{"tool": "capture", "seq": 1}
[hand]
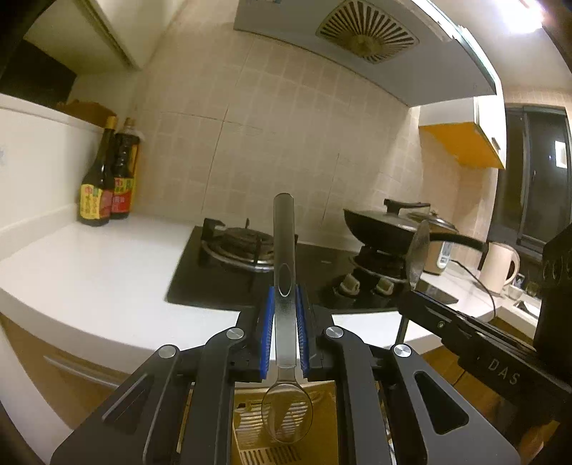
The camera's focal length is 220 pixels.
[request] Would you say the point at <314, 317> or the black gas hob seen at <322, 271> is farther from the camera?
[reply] The black gas hob seen at <322, 271>.
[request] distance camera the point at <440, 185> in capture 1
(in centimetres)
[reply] 103.8 cm.
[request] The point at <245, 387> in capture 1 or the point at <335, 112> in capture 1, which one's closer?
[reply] The point at <245, 387> in capture 1.
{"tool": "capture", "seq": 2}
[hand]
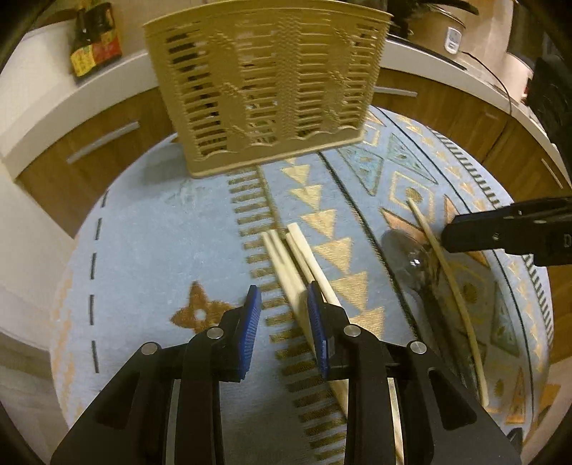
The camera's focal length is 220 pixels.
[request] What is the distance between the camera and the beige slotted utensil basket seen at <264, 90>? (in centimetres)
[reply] 13.4 cm.
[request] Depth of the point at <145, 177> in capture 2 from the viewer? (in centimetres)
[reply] 19.2 cm.
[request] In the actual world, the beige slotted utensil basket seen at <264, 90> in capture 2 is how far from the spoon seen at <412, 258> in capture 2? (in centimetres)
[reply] 16.5 cm.
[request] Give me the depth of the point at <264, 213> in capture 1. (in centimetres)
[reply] 77.7 cm.
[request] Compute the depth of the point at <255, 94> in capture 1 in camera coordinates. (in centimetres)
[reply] 65.0 cm.
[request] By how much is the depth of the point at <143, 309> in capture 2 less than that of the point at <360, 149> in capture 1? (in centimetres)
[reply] 69.6 cm.
